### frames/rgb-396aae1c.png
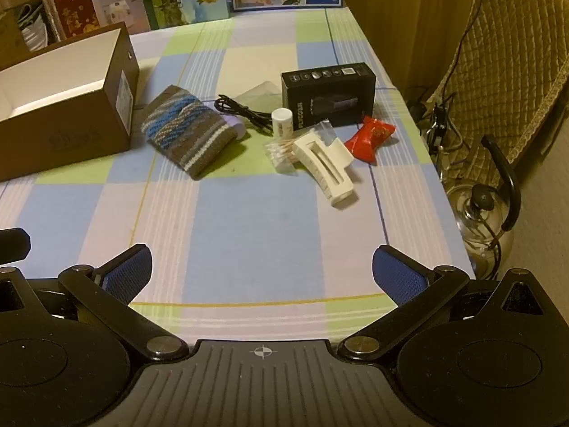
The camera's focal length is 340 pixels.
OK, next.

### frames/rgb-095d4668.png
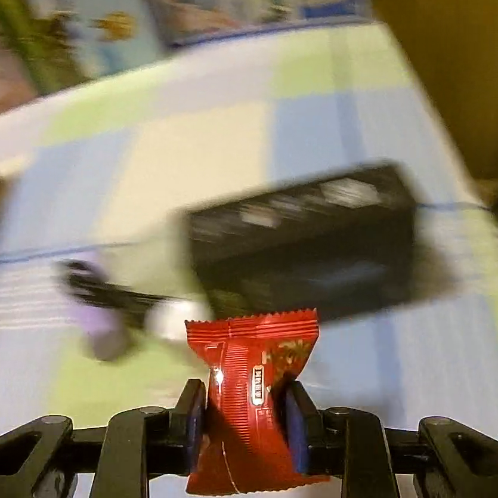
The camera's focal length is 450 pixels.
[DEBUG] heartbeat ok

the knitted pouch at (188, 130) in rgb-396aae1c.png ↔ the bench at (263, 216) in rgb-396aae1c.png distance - 16 cm
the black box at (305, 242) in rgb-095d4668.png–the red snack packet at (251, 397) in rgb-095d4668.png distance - 11 cm
